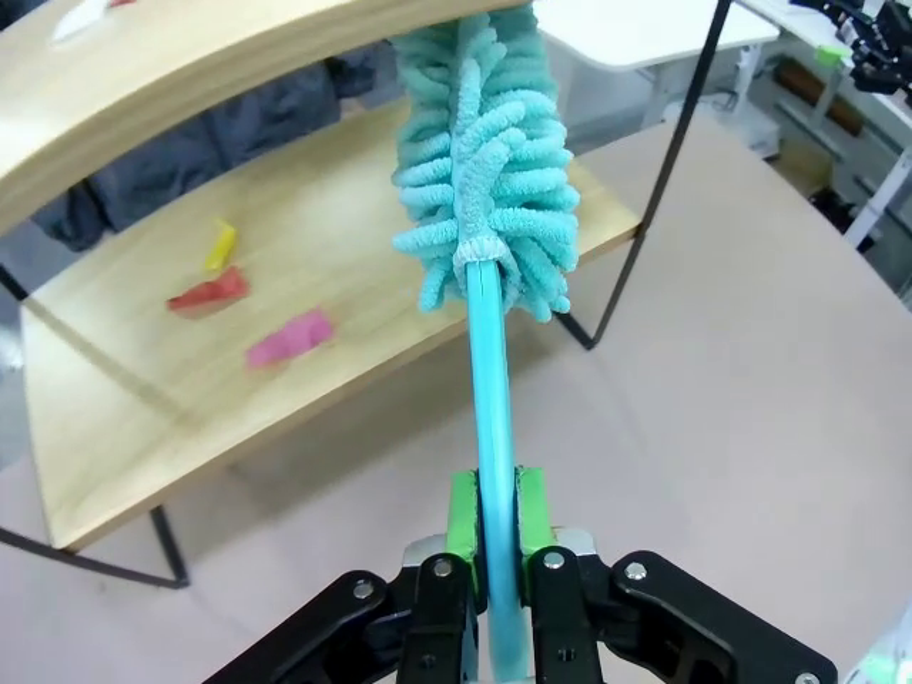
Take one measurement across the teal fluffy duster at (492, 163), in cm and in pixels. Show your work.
Physical size ≈ 5.2 cm
Edges: (399, 163), (566, 163)
Size in the image = 566 - 399 = 167 px
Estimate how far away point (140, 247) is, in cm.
29.7
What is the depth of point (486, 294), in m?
0.143
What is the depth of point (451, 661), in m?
0.077
